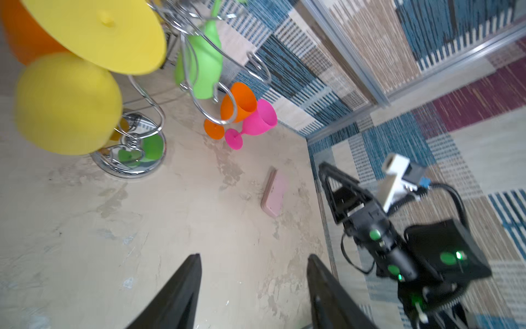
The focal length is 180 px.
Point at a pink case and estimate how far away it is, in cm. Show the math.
Position in the image: (276, 186)
Opposite edges: (268, 214), (280, 171)
Apparent span = √((280 - 268)² + (214 - 171)²) = 45 px
Real span ≈ 16.2 cm
Distance from the camera = focal length · real span / apparent span = 180 · 16.2 / 45 = 64.8 cm
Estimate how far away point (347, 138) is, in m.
0.884
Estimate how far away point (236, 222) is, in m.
0.533
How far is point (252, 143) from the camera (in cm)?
69.4
